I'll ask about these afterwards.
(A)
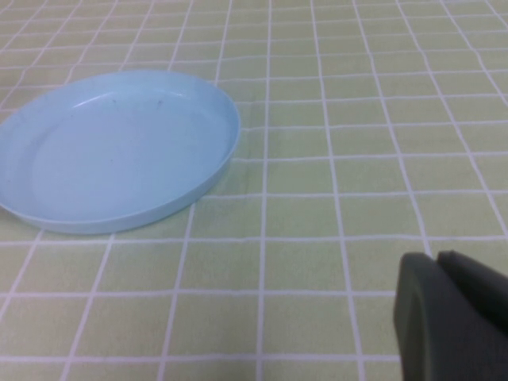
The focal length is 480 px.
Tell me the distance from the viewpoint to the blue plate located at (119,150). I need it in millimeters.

406

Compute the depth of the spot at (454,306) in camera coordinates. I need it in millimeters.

91

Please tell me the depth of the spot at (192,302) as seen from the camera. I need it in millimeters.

285

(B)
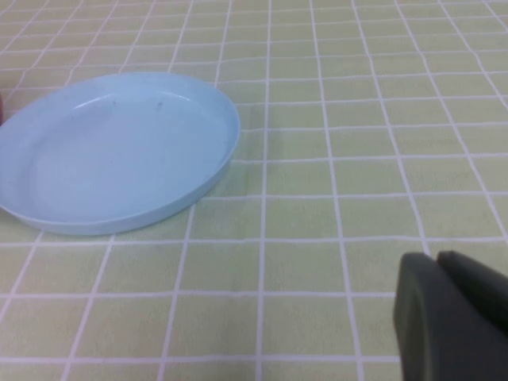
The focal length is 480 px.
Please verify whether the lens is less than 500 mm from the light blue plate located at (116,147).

yes

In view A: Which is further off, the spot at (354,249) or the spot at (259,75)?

spot at (259,75)

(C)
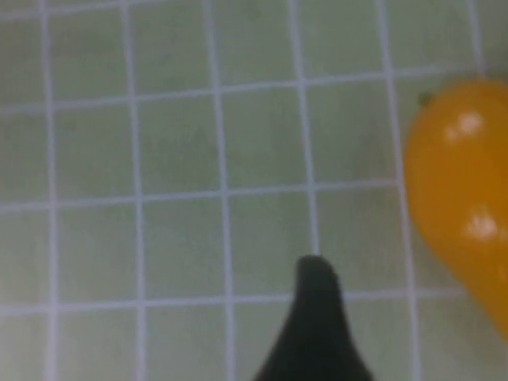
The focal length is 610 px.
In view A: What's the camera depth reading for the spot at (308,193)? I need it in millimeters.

355

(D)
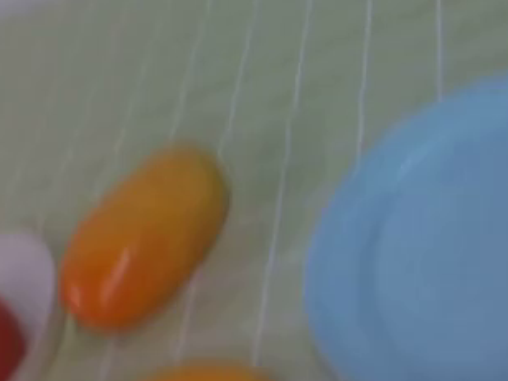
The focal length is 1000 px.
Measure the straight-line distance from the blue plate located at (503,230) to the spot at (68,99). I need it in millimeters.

524

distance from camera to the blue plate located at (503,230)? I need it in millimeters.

474

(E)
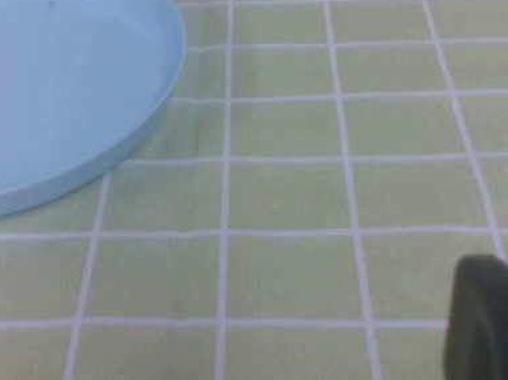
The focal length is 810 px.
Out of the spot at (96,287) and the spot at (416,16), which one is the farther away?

spot at (416,16)

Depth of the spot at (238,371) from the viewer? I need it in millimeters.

274

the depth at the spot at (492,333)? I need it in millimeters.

96

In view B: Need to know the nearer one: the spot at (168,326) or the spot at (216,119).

spot at (168,326)

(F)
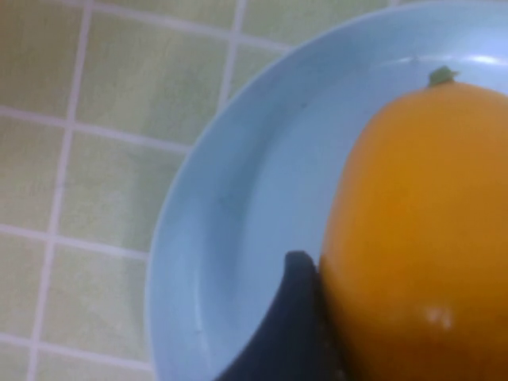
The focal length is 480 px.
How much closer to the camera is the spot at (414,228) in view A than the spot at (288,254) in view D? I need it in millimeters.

239

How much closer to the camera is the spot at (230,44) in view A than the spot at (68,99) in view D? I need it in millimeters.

339

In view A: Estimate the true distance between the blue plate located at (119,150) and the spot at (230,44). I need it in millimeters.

228

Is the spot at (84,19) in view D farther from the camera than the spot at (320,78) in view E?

yes

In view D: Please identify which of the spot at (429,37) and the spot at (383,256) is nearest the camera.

spot at (383,256)

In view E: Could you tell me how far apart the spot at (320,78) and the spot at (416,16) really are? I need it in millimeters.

78

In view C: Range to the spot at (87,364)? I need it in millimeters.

275

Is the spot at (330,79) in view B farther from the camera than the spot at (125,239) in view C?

yes

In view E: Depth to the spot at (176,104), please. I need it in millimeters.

386

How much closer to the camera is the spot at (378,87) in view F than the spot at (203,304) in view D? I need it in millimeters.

400

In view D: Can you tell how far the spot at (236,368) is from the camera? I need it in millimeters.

481

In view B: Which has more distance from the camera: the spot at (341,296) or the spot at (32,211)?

spot at (32,211)

